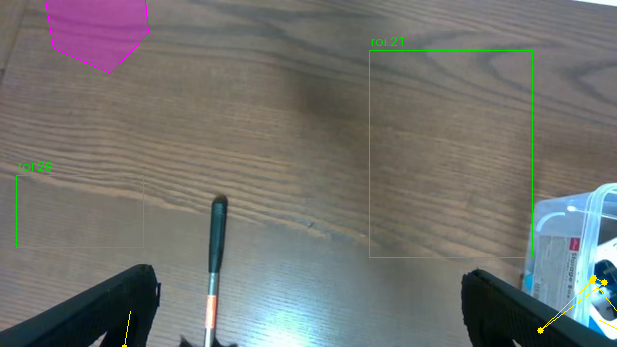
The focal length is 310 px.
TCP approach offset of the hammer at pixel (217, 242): 217 millimeters
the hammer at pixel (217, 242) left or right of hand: left
